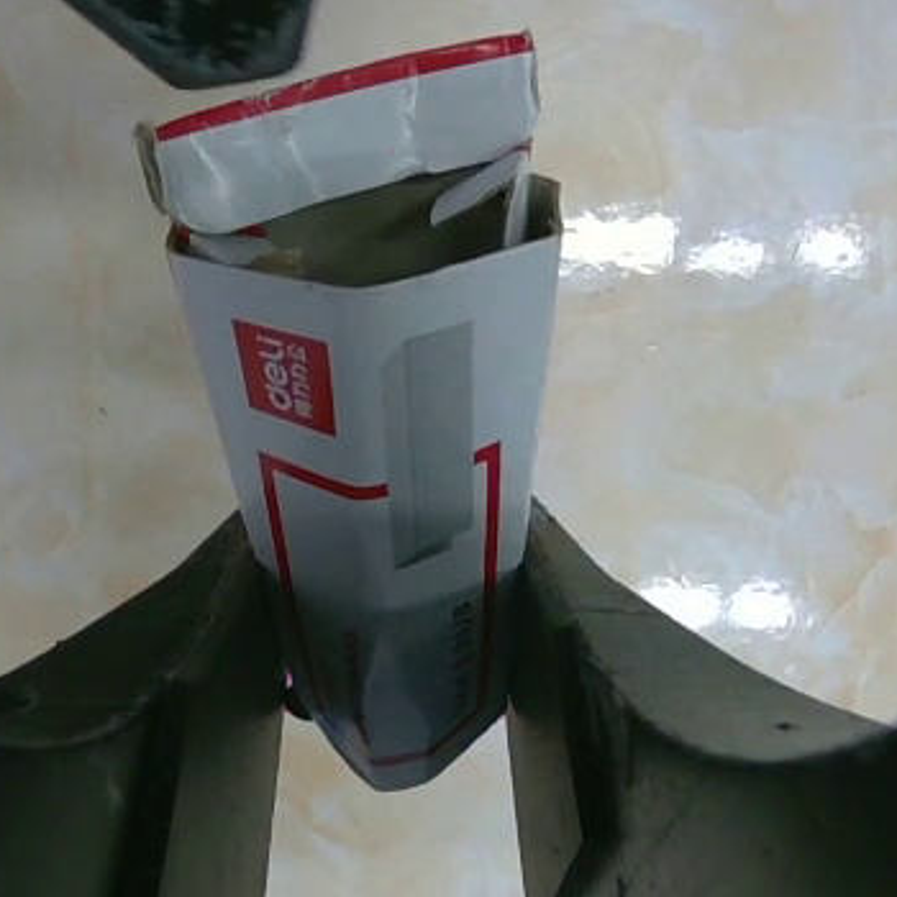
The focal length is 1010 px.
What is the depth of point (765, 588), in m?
0.198
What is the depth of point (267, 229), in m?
0.088
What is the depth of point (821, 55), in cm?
16.9
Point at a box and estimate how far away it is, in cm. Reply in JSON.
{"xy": [365, 239], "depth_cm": 8.7}
